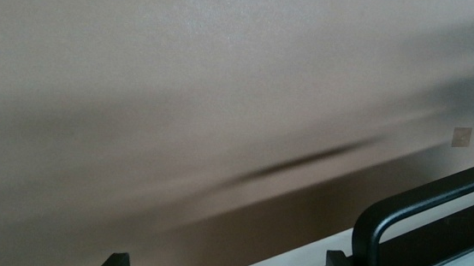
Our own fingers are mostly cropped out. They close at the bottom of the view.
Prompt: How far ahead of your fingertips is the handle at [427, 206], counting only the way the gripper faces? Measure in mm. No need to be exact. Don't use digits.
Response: five millimetres

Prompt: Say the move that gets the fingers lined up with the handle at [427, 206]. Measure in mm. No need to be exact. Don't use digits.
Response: right: one hundred millimetres, then up: twenty-five millimetres

